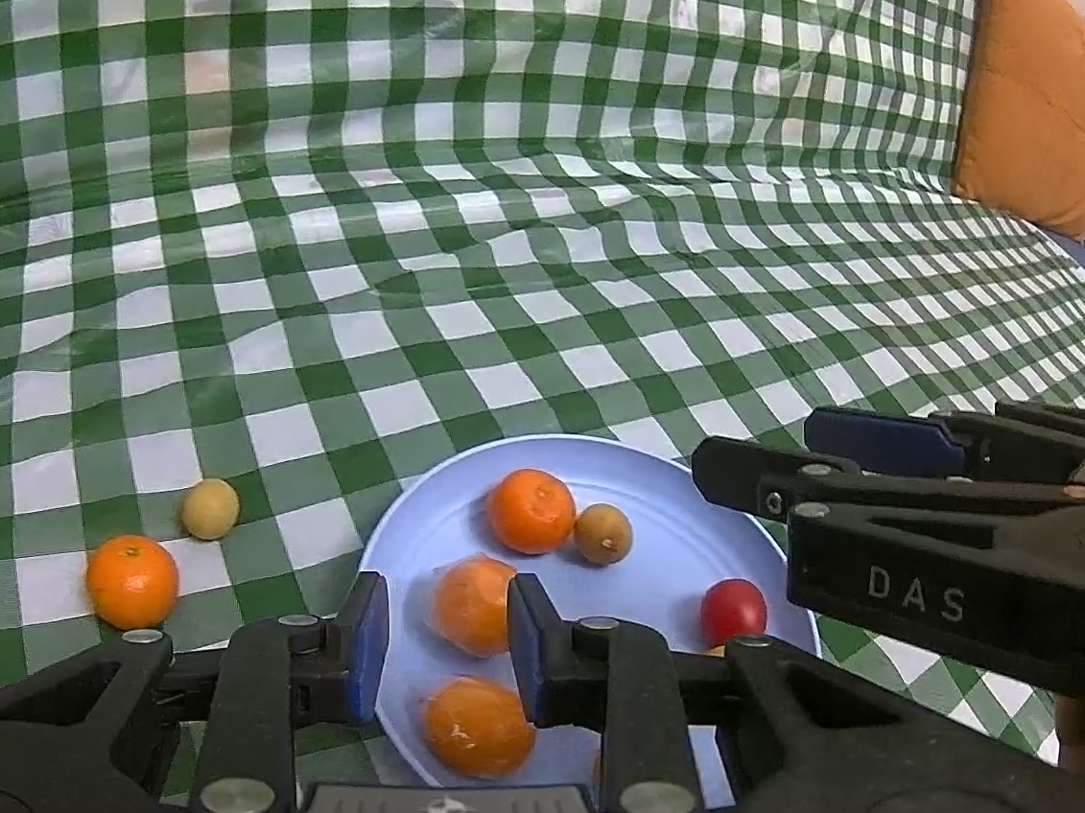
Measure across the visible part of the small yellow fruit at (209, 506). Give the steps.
Actual size: about 2.6 cm
Edge pixels: (209, 479), (209, 540)
Size in pixels = 540 - 479 = 61 px
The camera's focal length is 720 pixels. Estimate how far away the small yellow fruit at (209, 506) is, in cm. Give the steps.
Distance from the camera = focal length * actual size / size in pixels = 720 * 2.6 / 61 = 30.7 cm
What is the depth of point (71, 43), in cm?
38.2
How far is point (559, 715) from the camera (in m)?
0.10
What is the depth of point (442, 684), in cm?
25.8
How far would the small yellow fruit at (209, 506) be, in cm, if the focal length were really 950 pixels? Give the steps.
Distance from the camera = focal length * actual size / size in pixels = 950 * 2.6 / 61 = 40.5 cm
